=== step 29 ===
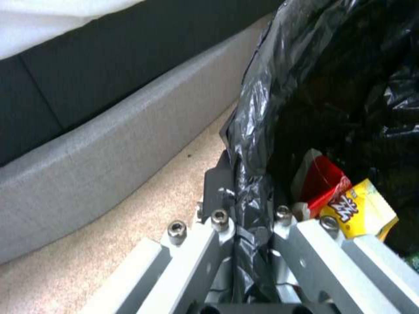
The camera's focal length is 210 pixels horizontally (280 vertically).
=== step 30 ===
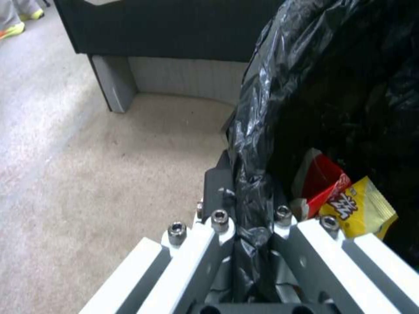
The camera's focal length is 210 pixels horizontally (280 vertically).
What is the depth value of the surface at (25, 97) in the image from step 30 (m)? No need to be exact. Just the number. 1.01
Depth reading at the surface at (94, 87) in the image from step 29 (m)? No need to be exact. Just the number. 0.42
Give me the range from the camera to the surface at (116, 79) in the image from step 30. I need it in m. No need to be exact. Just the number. 0.78
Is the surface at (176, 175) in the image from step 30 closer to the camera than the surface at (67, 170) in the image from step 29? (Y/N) N
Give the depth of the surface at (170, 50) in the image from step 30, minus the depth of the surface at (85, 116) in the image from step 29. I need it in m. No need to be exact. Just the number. 0.16
